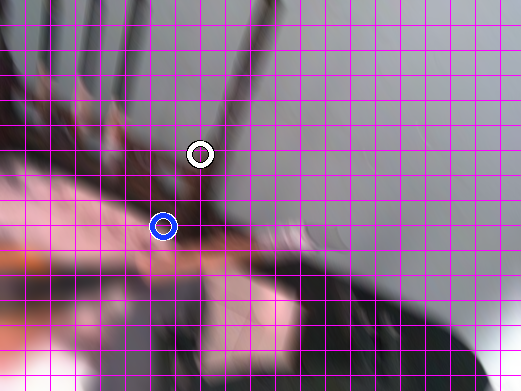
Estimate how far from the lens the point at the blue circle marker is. 15.2 inches
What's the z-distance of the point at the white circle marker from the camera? 11.8 inches
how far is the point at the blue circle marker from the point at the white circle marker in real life 5.1 inches
